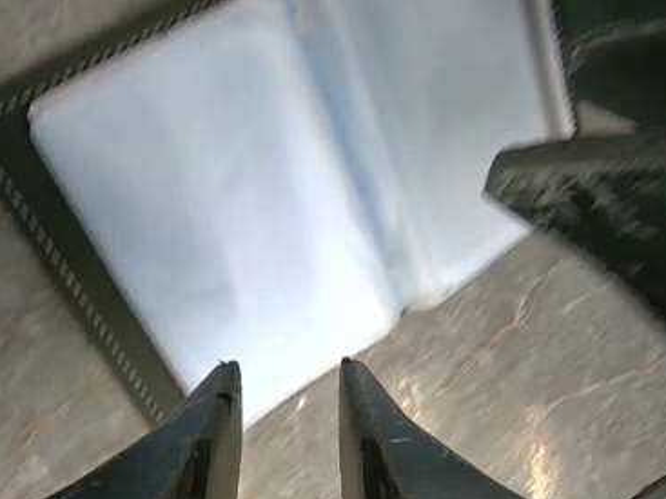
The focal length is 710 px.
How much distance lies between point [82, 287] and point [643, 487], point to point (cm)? 27.2 cm.
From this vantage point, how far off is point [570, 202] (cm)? 14.6 cm.
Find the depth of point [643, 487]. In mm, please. 318 mm.
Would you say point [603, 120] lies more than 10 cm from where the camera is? Yes.
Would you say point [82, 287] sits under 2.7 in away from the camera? No.
